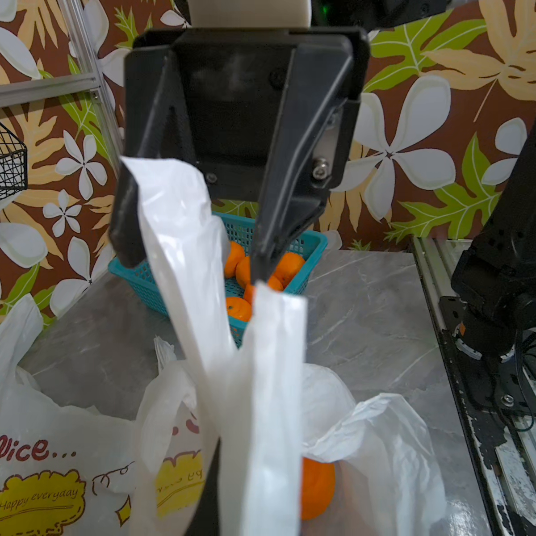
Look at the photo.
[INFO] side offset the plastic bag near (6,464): Left 277 millimeters.
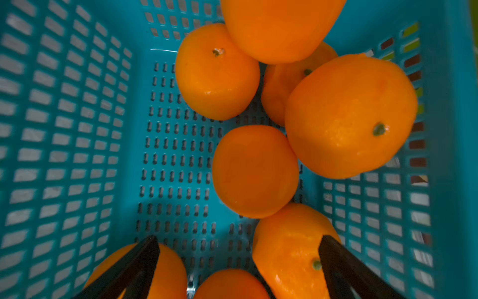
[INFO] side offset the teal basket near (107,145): Left 110 millimeters.
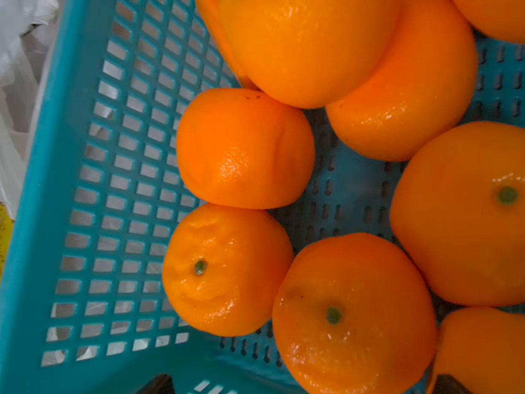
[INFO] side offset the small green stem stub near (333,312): Right 12 millimeters.
